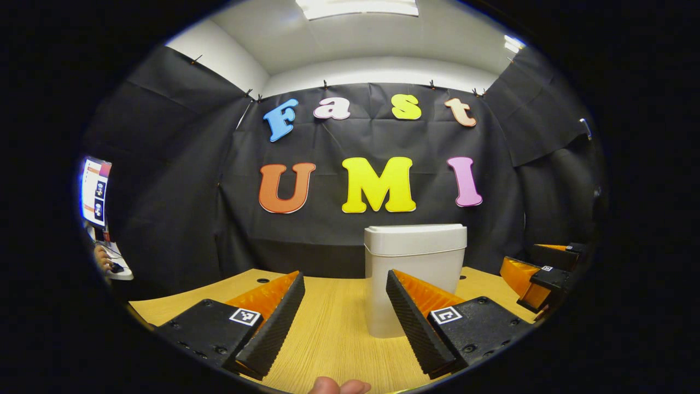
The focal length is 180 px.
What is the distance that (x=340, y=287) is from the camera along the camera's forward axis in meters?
0.581

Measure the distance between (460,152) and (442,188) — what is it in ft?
0.877

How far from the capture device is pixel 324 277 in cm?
71.6

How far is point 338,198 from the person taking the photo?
773 millimetres

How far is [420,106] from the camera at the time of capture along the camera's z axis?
2.693ft

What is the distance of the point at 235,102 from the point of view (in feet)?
2.435

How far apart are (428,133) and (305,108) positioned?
703mm

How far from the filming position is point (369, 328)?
264 mm

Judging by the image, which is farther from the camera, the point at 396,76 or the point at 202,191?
the point at 396,76

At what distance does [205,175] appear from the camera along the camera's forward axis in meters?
0.633

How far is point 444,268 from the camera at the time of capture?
0.235 meters

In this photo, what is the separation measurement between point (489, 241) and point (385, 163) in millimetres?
709

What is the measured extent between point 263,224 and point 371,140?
69.6 cm

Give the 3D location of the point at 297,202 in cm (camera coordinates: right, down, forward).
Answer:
(-23.3, 1.3, 77.8)

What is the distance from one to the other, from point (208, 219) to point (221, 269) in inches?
12.18

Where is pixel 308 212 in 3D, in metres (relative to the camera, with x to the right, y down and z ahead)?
(-0.181, 0.063, 0.767)

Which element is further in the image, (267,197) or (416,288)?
(267,197)

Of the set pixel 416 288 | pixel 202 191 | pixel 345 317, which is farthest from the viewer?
pixel 202 191

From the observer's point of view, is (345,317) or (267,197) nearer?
(345,317)

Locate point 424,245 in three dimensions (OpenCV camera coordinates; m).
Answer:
(0.115, 0.080, 0.240)

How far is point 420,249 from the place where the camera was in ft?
0.787

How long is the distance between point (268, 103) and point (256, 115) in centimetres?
12.6

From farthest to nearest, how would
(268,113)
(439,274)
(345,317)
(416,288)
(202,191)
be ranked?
1. (268,113)
2. (202,191)
3. (345,317)
4. (439,274)
5. (416,288)
